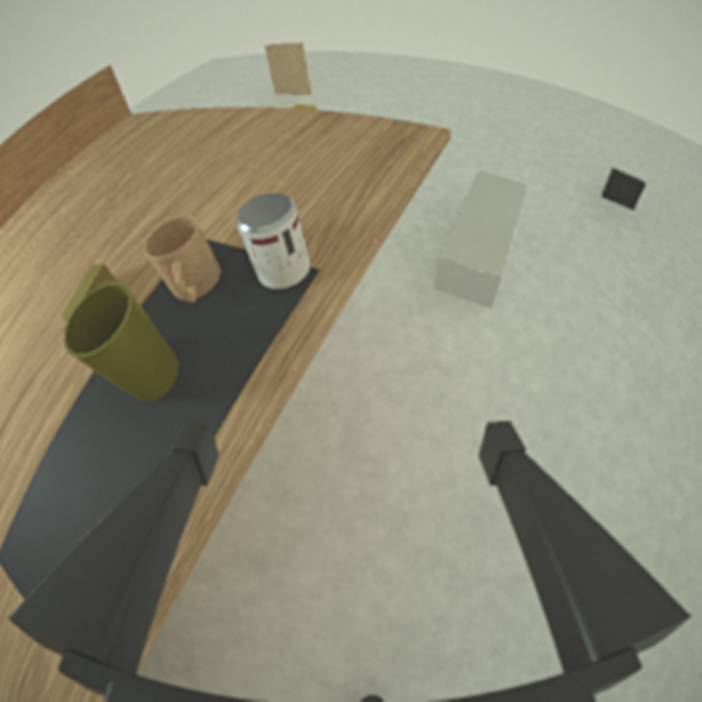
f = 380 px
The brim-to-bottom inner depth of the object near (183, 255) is 8 centimeters.
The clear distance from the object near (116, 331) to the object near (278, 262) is 14 centimeters.
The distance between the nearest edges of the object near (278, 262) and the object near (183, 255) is 6 centimeters.
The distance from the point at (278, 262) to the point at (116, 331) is 23 centimeters.
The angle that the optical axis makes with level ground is 59 degrees.
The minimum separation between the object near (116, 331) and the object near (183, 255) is 5 centimeters.
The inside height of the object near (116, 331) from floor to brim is 13 centimeters.
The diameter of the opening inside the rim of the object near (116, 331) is 9 centimeters.
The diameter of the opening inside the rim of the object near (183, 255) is 8 centimeters.
